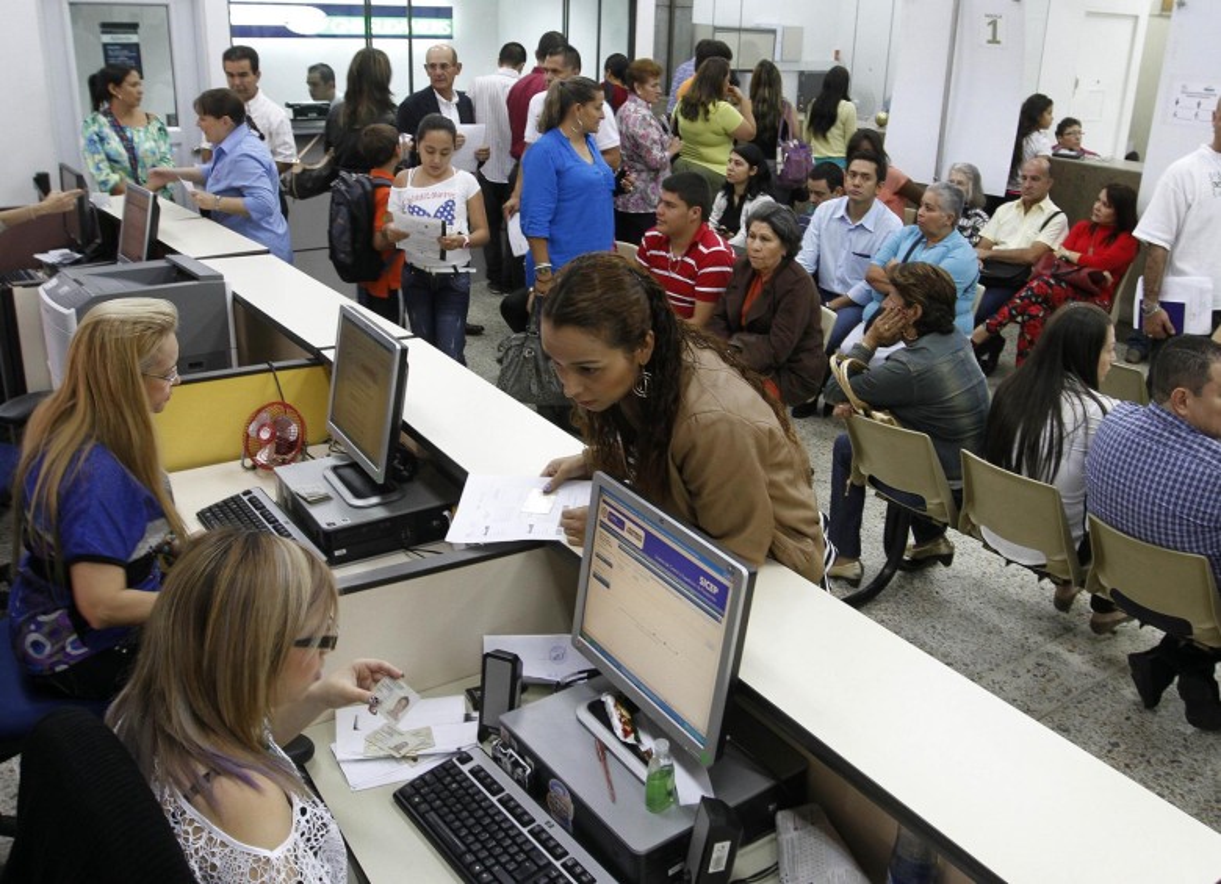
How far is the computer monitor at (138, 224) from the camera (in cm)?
444.9
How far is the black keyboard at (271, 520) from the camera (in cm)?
284.8
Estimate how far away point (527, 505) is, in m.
2.367
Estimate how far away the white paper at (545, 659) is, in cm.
223.6
